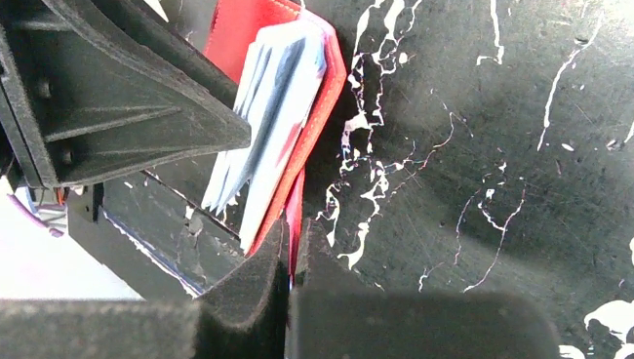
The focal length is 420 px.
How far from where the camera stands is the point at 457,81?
0.18 m

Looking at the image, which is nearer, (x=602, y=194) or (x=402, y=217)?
(x=602, y=194)

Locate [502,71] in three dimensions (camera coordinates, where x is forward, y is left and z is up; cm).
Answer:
(17.4, -7.7, 4.5)

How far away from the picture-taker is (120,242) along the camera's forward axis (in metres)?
0.38

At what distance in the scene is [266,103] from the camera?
0.19 metres

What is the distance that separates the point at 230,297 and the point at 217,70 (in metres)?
0.14

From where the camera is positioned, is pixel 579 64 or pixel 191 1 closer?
pixel 579 64

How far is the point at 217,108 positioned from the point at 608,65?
149 millimetres

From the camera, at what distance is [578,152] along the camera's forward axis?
0.541 feet

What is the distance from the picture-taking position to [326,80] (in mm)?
205

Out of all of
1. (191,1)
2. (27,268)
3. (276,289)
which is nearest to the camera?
(276,289)

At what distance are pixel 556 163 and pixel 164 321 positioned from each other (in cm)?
17.6

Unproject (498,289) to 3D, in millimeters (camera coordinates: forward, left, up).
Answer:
(194, -84, -51)

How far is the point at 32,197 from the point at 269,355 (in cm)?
52.2

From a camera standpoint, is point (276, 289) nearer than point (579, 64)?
Yes

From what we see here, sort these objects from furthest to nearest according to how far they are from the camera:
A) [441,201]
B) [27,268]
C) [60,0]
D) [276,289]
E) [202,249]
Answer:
[27,268] > [202,249] > [441,201] > [60,0] > [276,289]

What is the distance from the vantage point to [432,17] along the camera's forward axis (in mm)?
185

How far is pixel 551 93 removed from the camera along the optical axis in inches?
6.52

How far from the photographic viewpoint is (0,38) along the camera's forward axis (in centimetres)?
12.0

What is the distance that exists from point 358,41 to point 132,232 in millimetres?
271

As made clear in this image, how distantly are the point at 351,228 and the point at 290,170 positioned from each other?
56mm

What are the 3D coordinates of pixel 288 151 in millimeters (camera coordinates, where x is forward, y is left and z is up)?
(197, 13, 13)

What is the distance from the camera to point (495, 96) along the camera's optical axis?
0.583 ft
